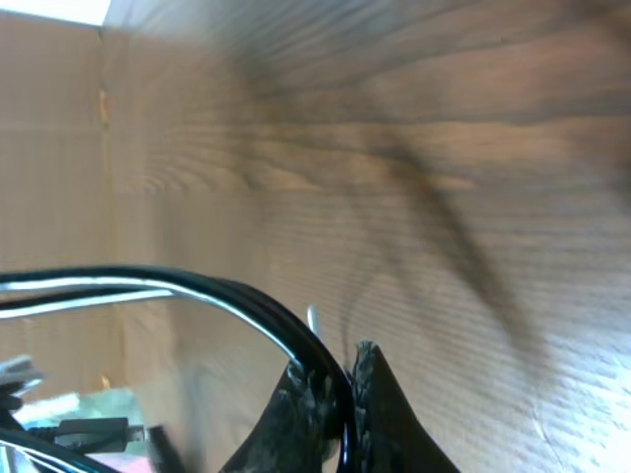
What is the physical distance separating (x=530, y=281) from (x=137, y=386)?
0.910 m

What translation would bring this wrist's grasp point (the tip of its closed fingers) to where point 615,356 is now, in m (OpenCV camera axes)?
(0.080, -0.001, 0.020)

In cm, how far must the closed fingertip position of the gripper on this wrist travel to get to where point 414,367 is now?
9.9

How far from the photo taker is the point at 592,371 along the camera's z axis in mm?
120

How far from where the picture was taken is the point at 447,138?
157mm

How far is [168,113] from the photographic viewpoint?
48.3 centimetres

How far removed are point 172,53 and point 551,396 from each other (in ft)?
1.490

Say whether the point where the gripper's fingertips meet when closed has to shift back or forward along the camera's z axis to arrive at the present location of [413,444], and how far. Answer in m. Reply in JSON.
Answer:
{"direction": "back", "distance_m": 0.039}

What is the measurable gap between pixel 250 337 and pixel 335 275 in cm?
13.9

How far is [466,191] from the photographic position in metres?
0.152

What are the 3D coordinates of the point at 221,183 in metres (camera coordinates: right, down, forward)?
(-0.078, -0.045, 0.360)

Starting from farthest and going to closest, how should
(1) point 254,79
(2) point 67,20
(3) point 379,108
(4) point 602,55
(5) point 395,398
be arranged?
(2) point 67,20
(1) point 254,79
(3) point 379,108
(4) point 602,55
(5) point 395,398

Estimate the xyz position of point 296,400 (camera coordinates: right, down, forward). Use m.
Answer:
(-0.003, 0.027, 0.070)

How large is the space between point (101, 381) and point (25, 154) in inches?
20.73

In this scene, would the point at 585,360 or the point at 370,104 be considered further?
the point at 370,104

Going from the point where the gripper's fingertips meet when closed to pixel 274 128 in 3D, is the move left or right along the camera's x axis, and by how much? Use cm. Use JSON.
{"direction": "left", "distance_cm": 2.9}

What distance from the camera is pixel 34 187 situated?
875 mm

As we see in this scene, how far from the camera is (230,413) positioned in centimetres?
39.7

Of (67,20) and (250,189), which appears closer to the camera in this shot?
(250,189)

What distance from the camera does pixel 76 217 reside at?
914 mm

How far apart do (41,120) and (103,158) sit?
0.431ft

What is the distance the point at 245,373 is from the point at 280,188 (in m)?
0.170

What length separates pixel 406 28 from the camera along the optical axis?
168mm

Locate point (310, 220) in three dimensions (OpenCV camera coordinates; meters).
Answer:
(-0.002, -0.009, 0.244)

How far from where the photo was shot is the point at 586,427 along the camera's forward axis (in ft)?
0.404

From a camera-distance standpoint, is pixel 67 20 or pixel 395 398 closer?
pixel 395 398

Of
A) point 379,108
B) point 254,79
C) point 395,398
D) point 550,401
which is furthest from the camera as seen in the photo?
point 254,79
